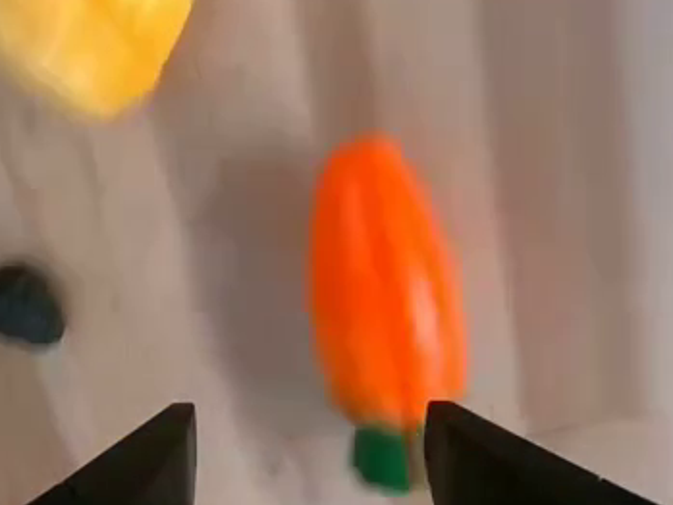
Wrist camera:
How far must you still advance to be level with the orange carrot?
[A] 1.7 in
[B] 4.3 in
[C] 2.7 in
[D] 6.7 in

A

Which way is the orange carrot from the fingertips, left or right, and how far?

Right: 0.8 in.

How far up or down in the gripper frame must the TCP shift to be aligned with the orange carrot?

Up: 0.3 in.

